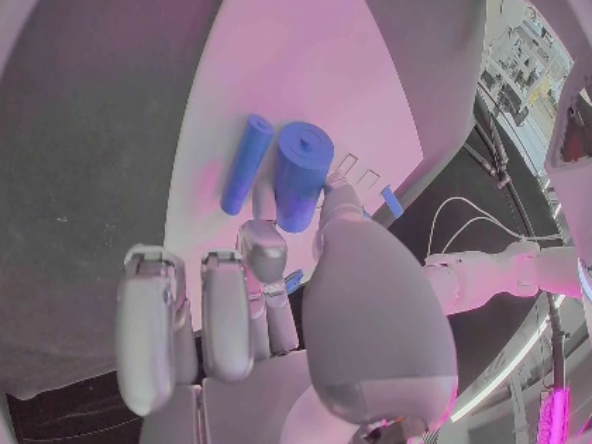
[request] how long is the blue rod
(in centimeters) Tell me briefly.
[reply] close to 5.0 cm
[request] What gripper opening do I need for the blue rod in centimeters? Answer in a sentence.
[reply] That'd be about 1.4 cm.
